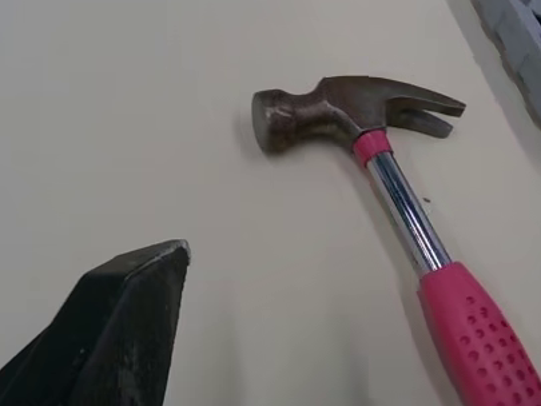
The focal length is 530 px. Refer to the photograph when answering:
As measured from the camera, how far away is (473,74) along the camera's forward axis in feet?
0.693

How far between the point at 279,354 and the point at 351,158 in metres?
0.074

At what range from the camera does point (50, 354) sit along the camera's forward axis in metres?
0.064

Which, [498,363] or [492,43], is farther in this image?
[492,43]

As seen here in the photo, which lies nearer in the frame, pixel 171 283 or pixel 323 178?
pixel 171 283

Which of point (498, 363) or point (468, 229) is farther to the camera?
point (468, 229)

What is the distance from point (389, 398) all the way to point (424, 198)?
0.226 ft

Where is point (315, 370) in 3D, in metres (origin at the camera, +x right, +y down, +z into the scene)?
(0.013, 0.046, 0.143)

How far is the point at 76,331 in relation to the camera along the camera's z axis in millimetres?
67

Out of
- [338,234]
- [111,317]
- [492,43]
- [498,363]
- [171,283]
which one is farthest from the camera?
[492,43]

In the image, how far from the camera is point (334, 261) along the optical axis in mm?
162

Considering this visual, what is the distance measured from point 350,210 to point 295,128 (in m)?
0.033

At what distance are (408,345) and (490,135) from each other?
0.304ft

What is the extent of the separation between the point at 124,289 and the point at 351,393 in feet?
0.290

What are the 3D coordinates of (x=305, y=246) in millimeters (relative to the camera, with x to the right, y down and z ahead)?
(11, 14, 164)

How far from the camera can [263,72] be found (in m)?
0.200

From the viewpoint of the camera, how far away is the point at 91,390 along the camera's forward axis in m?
0.063

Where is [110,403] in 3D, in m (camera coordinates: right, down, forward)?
(-0.020, 0.025, 0.067)

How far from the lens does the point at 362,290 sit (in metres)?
0.157

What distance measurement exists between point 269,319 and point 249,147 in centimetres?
6.1

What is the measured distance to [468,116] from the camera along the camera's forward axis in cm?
19.8

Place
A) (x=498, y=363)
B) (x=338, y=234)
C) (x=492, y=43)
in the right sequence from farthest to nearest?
(x=492, y=43), (x=338, y=234), (x=498, y=363)

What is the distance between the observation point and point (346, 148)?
0.184 m
